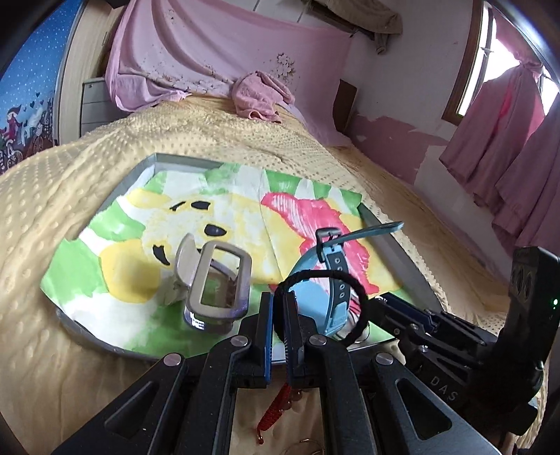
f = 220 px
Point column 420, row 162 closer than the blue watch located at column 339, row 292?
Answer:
no
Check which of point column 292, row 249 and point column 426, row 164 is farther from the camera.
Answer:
point column 426, row 164
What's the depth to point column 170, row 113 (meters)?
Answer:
0.591 meters
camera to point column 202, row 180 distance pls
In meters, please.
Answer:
0.268 meters
